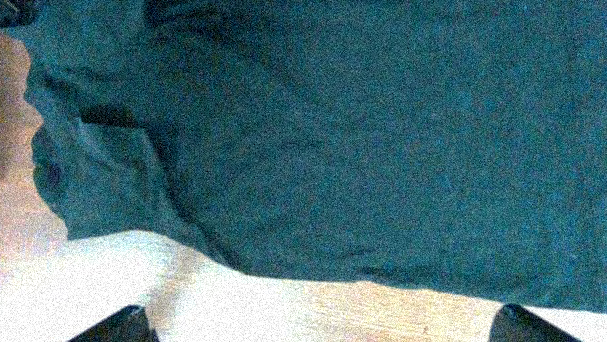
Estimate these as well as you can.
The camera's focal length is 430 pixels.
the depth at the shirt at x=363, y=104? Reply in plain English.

33.3 centimeters or so.

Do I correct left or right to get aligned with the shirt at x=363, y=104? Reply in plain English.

Pretty sure it's right.

